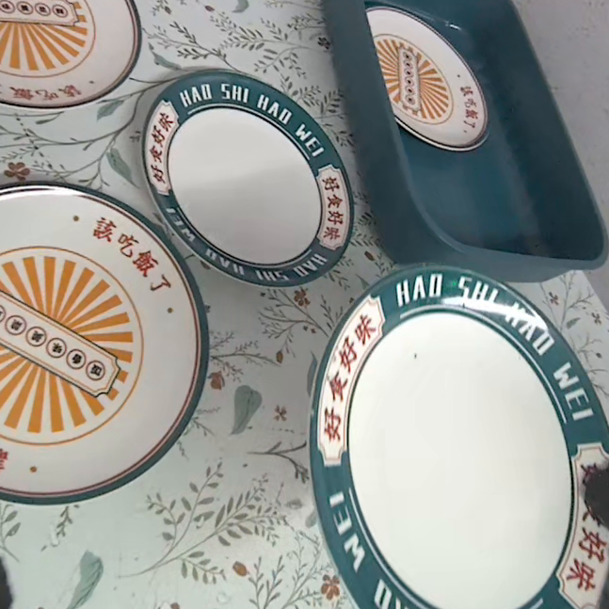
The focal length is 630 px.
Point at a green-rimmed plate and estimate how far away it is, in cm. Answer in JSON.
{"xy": [245, 167], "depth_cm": 50.7}
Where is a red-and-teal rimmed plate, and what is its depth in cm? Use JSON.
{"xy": [458, 422], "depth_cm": 31.8}
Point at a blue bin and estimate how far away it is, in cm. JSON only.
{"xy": [496, 210], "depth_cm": 65.1}
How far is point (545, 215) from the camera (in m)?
0.658
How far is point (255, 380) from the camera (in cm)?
43.1
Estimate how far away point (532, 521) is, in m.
0.314
